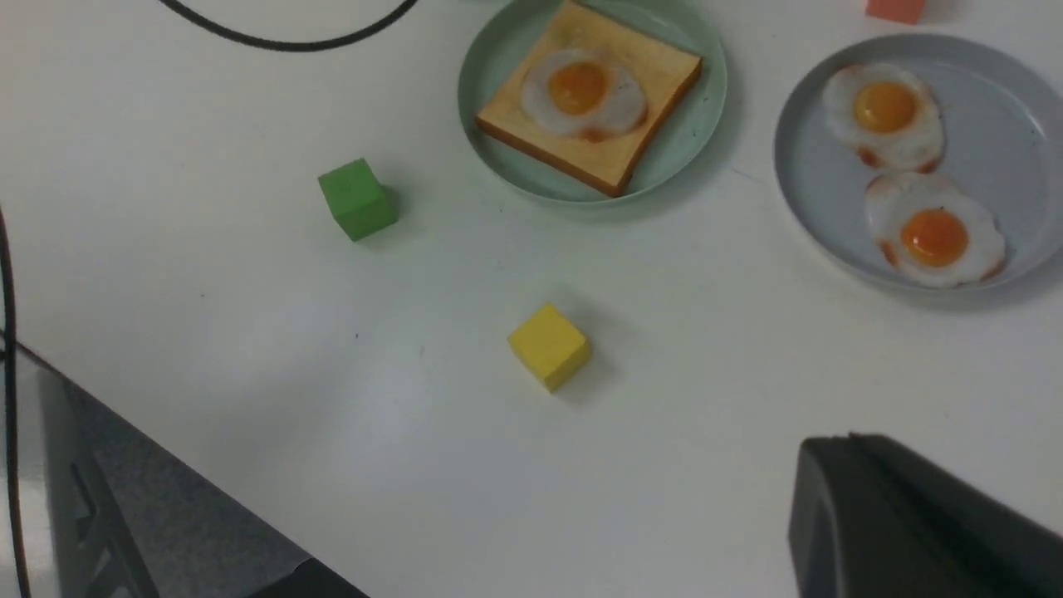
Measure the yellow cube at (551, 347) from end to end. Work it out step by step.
Physical size: about 4.3 cm
Edge pixels: (526, 321), (575, 372)
Size in pixels = sqrt((575 - 526)^2 + (372 - 321)^2) = 71 px
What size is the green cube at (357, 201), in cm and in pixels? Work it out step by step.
Physical size: about 4.7 cm
Edge pixels: (341, 167), (373, 232)
Size in pixels = sqrt((373 - 341)^2 + (232 - 167)^2) = 72 px
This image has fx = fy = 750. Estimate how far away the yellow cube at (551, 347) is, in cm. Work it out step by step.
Distance = focal length * physical size / size in pixels = 750 * 4.3 / 71 = 45.4 cm
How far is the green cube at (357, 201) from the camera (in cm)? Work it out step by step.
Distance = focal length * physical size / size in pixels = 750 * 4.7 / 72 = 49.0 cm
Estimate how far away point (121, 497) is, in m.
1.297
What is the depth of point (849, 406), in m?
0.442
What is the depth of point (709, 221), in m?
0.496
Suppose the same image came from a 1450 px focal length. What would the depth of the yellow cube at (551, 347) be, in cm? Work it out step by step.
Distance = focal length * physical size / size in pixels = 1450 * 4.3 / 71 = 87.8 cm
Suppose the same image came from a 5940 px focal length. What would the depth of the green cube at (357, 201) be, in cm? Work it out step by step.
Distance = focal length * physical size / size in pixels = 5940 * 4.7 / 72 = 387.8 cm
